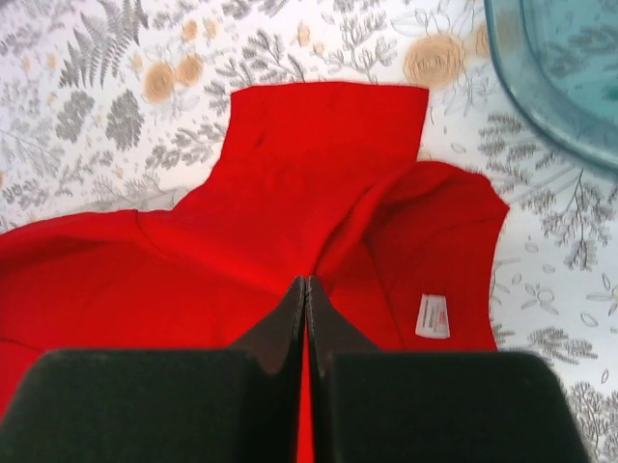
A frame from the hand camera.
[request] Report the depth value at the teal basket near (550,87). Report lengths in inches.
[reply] About 8.8 inches
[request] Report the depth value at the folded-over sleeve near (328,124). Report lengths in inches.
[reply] About 11.3 inches
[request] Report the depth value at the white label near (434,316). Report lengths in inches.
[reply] About 9.4 inches
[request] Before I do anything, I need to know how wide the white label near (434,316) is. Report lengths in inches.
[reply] About 0.7 inches
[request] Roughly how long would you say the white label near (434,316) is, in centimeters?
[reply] About 2.7 centimeters
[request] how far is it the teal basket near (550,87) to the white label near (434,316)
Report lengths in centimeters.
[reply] About 15.5 centimeters
